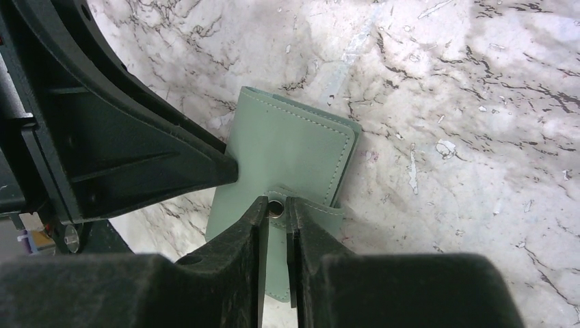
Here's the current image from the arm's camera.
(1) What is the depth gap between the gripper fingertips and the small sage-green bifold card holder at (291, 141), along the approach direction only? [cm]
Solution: 2.6 cm
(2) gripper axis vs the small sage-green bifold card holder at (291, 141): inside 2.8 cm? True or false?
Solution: True
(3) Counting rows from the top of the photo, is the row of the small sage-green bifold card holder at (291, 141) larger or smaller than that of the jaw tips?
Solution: Smaller
